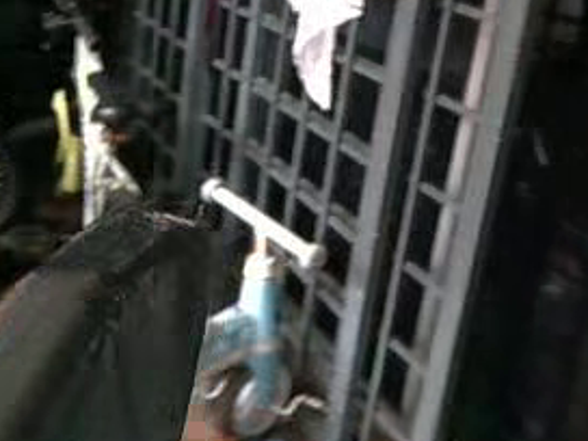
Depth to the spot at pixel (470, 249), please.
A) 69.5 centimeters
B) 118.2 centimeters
B) 118.2 centimeters
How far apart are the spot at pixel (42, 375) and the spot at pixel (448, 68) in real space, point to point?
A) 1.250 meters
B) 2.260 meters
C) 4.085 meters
A) 1.250 meters
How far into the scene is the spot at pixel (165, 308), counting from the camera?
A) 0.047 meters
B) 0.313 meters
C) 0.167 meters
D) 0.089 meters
D) 0.089 meters
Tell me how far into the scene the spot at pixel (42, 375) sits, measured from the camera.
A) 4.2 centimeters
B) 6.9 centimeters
B) 6.9 centimeters
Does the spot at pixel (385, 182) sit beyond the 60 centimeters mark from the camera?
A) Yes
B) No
A) Yes
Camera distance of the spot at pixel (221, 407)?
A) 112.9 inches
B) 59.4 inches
B) 59.4 inches
